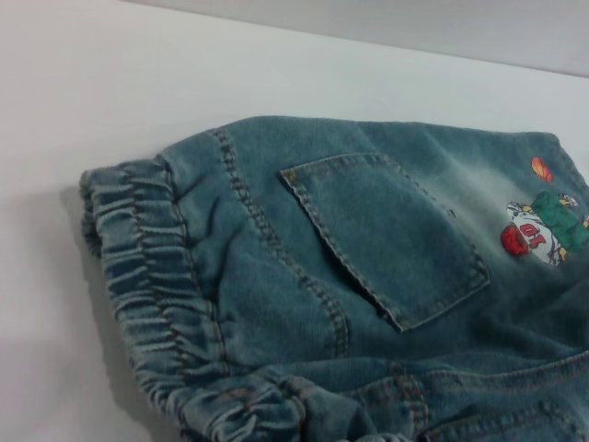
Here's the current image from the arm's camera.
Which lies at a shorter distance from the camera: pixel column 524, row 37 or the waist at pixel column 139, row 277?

Closer: the waist at pixel column 139, row 277

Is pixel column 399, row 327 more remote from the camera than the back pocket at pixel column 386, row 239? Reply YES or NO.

NO.

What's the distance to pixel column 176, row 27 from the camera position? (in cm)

Roughly 38 centimeters.

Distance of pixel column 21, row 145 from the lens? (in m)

Roughly 0.27 meters.

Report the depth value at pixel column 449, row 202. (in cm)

It's roughly 42 centimeters from the lens.

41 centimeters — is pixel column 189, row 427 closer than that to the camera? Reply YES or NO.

YES.

